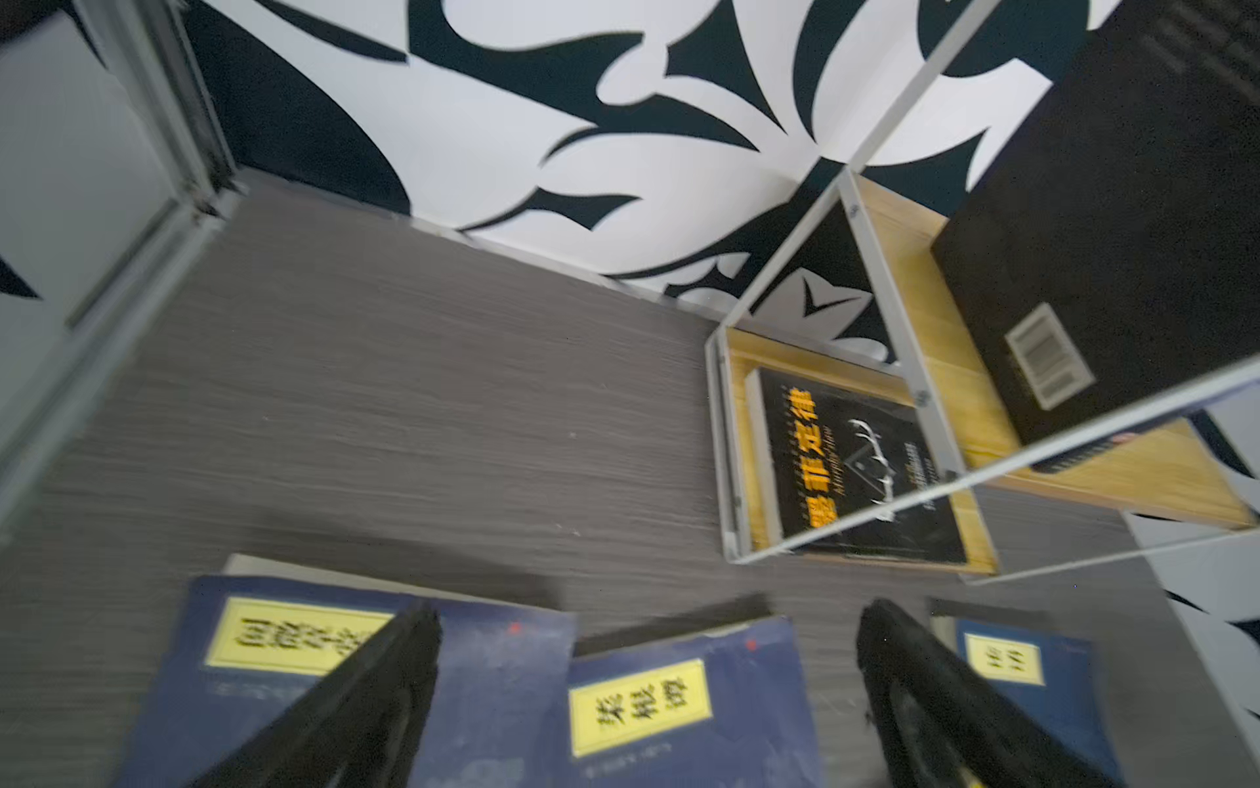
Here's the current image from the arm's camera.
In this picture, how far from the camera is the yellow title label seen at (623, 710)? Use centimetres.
Roughly 27.1 centimetres from the viewpoint.

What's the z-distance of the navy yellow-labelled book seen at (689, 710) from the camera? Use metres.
Depth: 0.285 metres.

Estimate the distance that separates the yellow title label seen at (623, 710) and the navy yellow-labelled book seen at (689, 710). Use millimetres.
About 45 millimetres, straight-line.

